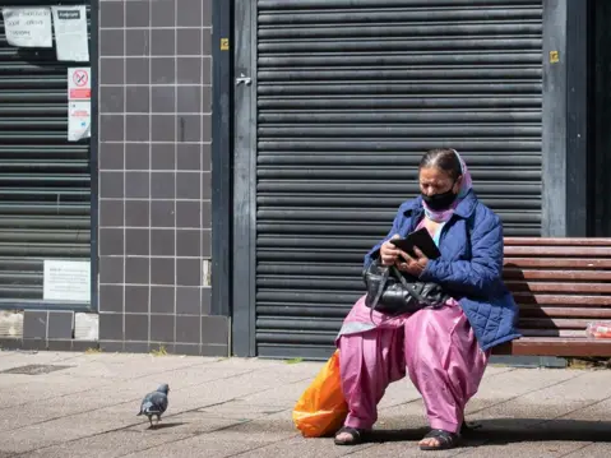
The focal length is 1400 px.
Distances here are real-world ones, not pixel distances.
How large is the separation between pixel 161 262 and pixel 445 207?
12.6 ft

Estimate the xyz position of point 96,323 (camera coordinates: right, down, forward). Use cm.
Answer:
(-158, 71, 1060)

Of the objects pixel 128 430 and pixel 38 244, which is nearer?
pixel 128 430

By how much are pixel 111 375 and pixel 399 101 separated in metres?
2.78

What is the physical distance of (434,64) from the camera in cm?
992

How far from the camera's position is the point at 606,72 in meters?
9.72

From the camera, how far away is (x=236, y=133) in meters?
10.2

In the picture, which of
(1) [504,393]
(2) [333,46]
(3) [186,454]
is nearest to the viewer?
(3) [186,454]

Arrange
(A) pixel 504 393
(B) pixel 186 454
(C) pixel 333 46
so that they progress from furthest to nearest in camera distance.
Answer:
1. (C) pixel 333 46
2. (A) pixel 504 393
3. (B) pixel 186 454

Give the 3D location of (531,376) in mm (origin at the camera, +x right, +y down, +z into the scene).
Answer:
(1485, 973, 9248)

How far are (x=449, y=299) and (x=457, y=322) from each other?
14cm

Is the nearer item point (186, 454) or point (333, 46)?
point (186, 454)

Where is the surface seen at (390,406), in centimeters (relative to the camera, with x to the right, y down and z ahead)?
(49, 102, 810)

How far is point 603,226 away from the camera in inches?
386

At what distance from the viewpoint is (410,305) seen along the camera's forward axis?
6772 mm

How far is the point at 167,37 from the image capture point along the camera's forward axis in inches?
407

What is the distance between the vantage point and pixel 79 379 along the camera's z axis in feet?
30.5

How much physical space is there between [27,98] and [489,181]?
3682mm

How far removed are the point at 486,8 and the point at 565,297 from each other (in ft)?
10.3

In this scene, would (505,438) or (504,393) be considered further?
(504,393)

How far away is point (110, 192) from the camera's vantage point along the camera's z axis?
1051 cm

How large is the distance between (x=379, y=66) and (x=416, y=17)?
436 mm

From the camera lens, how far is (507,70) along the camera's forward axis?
9756 millimetres
